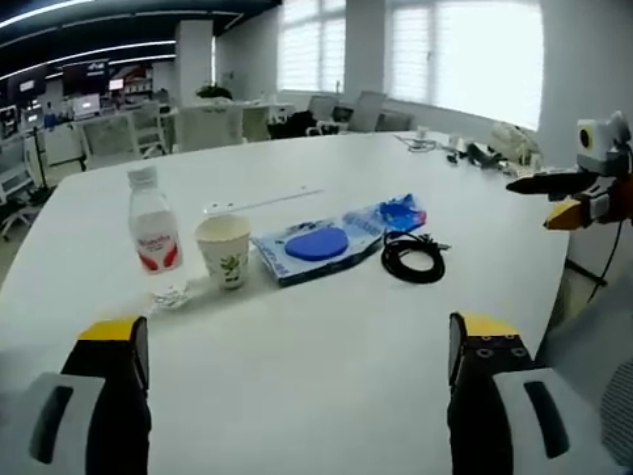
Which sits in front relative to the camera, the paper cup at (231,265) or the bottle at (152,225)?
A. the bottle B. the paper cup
A
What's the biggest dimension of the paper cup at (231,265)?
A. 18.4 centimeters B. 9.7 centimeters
B
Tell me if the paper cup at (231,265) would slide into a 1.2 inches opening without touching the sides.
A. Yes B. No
B
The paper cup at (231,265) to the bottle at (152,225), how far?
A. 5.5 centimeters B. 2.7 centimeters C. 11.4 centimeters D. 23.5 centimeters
C
